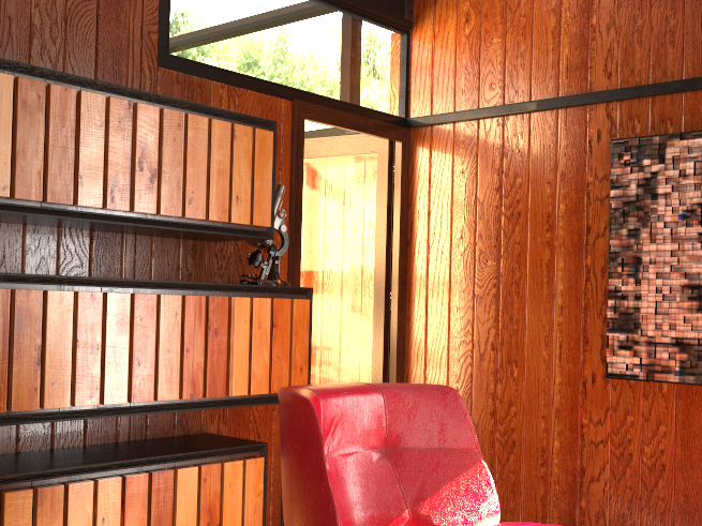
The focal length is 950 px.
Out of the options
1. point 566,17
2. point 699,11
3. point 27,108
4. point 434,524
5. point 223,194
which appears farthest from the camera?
point 566,17

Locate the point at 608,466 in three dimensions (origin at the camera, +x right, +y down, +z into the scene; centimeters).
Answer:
(94, 75, 354)

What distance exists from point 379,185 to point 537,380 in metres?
1.10

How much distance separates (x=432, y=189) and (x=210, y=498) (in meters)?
1.80

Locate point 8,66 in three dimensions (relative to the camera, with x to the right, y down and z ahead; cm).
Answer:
(-87, -50, 238)

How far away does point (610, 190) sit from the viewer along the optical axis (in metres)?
3.54

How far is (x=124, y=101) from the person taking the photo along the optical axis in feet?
8.64

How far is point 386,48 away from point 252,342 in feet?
5.51

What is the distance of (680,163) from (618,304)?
1.76 ft

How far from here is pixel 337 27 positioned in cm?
387

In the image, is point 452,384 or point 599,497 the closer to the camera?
point 599,497

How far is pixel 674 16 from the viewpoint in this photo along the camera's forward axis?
348 cm

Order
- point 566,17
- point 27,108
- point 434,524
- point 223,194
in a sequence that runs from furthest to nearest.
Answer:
point 566,17 > point 223,194 > point 27,108 > point 434,524

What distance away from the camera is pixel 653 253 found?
3412mm

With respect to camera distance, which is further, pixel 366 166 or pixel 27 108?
pixel 366 166

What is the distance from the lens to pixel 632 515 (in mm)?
3469

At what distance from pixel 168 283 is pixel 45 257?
1.26ft

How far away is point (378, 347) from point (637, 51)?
1582mm

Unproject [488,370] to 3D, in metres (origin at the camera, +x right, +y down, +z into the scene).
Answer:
(0.55, 0.43, 3.88)

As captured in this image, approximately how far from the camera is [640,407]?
137 inches

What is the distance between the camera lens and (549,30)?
3793 mm

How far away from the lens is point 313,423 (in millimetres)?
1928

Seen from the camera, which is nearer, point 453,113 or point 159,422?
point 159,422
